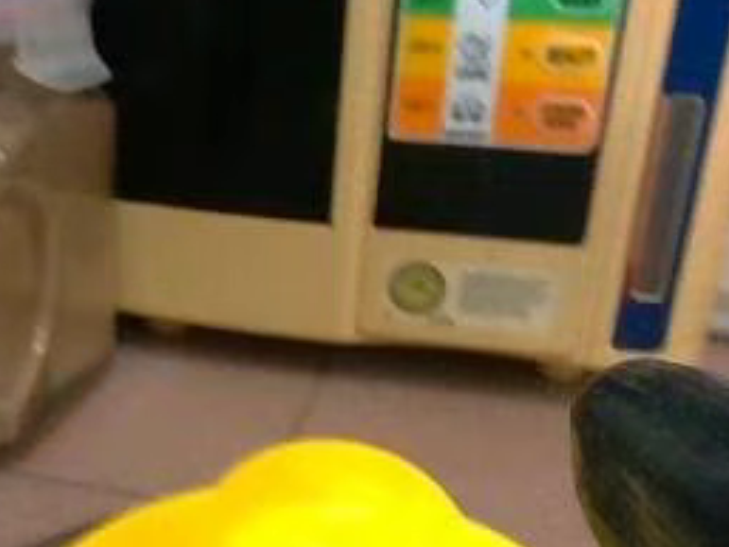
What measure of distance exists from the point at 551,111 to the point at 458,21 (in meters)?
0.042

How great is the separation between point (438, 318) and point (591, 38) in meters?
0.105

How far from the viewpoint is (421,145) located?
1.292 ft

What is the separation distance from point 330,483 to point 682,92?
196mm

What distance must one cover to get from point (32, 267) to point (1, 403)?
1.70 inches

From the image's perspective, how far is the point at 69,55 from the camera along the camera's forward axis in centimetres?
34.0

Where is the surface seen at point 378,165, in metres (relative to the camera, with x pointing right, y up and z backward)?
(0.003, 0.036, -0.397)

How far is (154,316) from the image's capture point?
0.424 meters

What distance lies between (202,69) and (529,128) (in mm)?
110

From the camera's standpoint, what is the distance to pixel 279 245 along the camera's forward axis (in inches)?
16.07

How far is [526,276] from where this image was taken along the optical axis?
406mm

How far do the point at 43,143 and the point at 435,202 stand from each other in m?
0.136

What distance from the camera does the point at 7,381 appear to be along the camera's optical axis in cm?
33.7

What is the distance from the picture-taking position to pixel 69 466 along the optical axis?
356 mm

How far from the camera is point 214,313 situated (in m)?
0.419

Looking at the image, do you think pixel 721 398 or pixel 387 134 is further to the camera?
pixel 387 134

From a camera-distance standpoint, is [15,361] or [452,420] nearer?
[15,361]

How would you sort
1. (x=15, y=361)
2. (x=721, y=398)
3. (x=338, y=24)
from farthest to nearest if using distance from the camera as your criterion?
(x=338, y=24), (x=15, y=361), (x=721, y=398)

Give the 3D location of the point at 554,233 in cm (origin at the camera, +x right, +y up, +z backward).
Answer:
(6.2, 1.3, -40.1)

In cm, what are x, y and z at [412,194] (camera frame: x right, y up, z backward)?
(1.5, 2.6, -39.9)

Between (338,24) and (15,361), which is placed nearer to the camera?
(15,361)

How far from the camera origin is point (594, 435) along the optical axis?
105mm

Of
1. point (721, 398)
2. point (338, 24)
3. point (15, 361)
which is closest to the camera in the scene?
point (721, 398)
